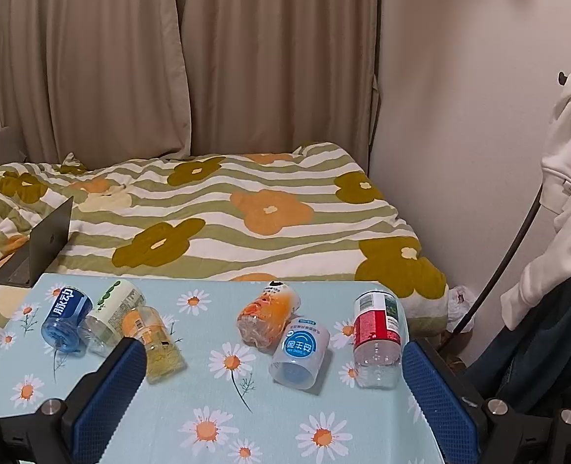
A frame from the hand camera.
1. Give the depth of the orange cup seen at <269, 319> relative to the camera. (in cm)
37.7
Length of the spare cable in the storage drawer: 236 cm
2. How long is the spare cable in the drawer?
The spare cable is 236 cm long.
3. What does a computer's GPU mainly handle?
Graphics and parallel computation
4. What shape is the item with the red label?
It's roughly cylindrical, like a cup.
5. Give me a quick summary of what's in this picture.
Several cups with different labels are lying on a light blue daisy-print tablecloth, with a striped floral bed and closed curtains behind.
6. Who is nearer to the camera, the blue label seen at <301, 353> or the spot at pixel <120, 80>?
blue label seen at <301, 353>
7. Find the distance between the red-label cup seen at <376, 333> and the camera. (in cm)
35.4
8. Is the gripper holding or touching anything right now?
No, it isn't holding or touching anything.
